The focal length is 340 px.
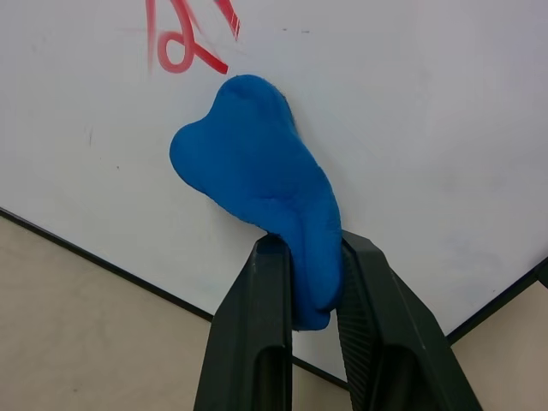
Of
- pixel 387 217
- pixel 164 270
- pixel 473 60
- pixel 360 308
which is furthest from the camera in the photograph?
pixel 164 270

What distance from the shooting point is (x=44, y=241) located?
150mm

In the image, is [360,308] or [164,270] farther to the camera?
[164,270]

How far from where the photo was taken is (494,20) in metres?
0.086

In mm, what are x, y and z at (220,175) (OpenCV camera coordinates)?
(-14, -9, 100)

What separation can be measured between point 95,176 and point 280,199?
0.080 metres

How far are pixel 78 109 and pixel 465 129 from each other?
0.128 meters

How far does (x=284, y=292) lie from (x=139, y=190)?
0.276 feet

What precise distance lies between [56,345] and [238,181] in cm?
10.6

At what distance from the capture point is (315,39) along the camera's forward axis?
96 millimetres

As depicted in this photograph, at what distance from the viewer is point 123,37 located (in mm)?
106

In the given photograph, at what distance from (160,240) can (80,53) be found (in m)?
0.072

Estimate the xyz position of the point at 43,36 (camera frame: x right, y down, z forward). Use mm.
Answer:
(-74, -55, 109)

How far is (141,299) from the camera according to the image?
152 millimetres

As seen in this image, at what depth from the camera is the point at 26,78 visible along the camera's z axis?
117mm

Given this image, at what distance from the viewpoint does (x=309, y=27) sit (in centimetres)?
9.5

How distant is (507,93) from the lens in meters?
0.092

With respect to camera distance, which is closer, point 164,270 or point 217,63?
point 217,63

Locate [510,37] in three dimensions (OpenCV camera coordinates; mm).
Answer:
(63, -44, 87)

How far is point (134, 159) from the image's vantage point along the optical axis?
12.4cm

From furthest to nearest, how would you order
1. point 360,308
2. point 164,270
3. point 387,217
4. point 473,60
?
point 164,270, point 387,217, point 473,60, point 360,308

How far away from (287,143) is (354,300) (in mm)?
46

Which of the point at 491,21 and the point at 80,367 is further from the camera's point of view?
the point at 80,367
